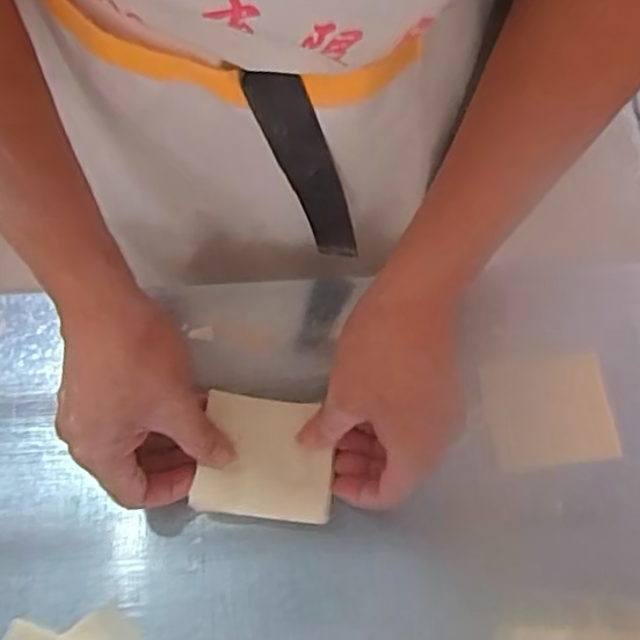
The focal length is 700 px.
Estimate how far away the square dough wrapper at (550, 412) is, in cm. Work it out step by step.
Endpoints: (485, 420), (610, 401)
Real span ≈ 8.9 cm
Apparent span = sqrt((610 - 485)^2 + (420 - 401)^2) = 126 px
Depth = focal length * real span / apparent span = 700 * 8.9 / 126 = 49.4 cm
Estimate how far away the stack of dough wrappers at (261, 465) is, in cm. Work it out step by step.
Endpoints: (194, 475), (332, 493)
Real span ≈ 9.3 cm
Apparent span = sqrt((332 - 194)^2 + (493 - 475)^2) = 139 px
Depth = focal length * real span / apparent span = 700 * 9.3 / 139 = 46.8 cm
